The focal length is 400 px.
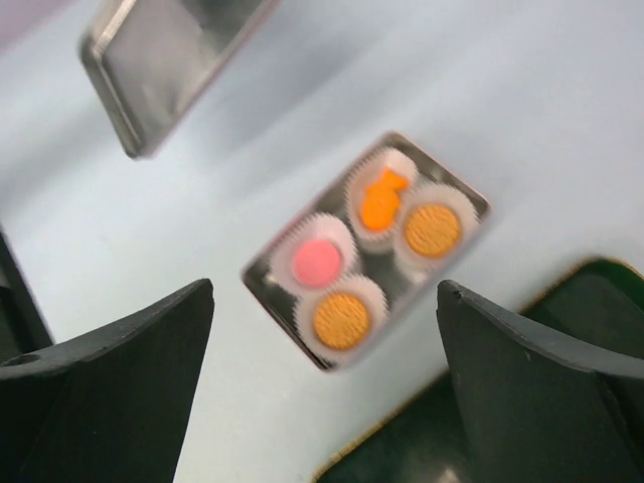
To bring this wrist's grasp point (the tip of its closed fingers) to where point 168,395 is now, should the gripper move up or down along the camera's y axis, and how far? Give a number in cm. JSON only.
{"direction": "down", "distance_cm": 2.5}

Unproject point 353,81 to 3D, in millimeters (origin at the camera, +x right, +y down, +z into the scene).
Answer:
(29, -178, 428)

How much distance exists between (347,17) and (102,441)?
49.2 centimetres

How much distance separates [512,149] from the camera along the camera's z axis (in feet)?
1.22

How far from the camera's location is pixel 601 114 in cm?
36.7

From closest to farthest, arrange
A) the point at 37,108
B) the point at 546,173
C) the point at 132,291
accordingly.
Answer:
1. the point at 546,173
2. the point at 132,291
3. the point at 37,108

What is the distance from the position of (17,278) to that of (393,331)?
1.348 ft

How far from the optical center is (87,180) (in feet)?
1.48

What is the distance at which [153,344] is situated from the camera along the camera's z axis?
0.10 meters

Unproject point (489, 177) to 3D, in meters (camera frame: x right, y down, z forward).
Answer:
(0.153, -0.063, 0.367)

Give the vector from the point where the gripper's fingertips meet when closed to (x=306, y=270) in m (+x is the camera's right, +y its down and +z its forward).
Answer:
(-0.017, 0.007, 0.211)

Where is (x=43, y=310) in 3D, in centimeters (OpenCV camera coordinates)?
(-29.8, 7.0, 41.0)

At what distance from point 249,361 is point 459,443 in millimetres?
187

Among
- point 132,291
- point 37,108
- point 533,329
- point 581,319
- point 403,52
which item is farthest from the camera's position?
point 37,108

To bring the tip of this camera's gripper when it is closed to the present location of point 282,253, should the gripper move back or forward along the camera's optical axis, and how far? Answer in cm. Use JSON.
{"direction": "forward", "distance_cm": 20.3}

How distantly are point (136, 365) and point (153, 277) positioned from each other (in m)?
0.33

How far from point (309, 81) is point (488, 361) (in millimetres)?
403

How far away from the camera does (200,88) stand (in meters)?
0.26

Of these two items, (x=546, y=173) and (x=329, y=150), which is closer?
(x=546, y=173)

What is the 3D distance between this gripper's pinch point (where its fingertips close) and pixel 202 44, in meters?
0.20

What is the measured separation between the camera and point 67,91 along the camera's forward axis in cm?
50.3

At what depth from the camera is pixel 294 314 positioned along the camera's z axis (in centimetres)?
35.4

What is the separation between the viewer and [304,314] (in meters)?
0.34

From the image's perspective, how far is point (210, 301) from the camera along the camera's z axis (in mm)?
149

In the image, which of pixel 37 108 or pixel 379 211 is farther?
pixel 37 108

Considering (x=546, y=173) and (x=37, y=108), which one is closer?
(x=546, y=173)

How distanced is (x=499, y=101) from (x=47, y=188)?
512 mm
